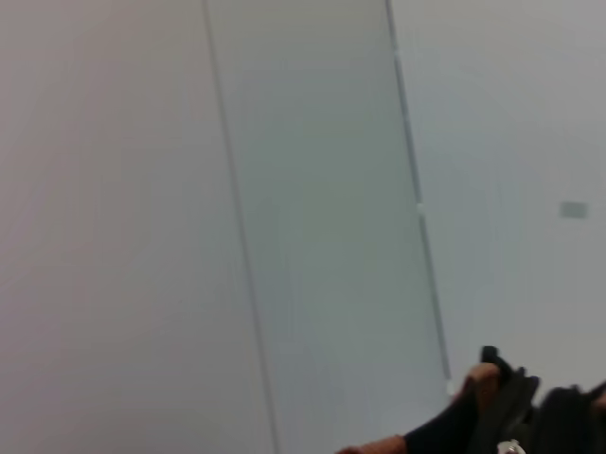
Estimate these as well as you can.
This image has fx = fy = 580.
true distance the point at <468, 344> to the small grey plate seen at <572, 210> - 0.227 m
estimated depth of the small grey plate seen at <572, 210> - 0.717 m
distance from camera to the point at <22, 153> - 0.356 m
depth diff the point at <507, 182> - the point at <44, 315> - 0.391 m
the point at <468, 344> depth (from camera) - 0.803 m
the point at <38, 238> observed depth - 0.361 m
